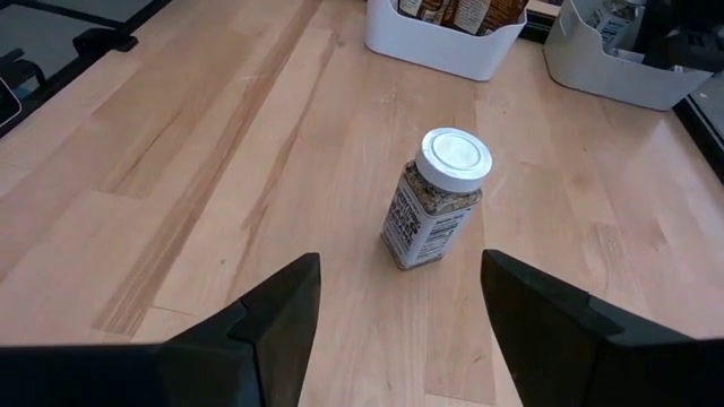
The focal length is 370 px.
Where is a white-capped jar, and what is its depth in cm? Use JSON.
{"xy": [438, 193], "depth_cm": 22.4}
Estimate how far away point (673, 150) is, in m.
0.456
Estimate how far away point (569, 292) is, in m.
0.078
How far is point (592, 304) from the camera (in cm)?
7.1
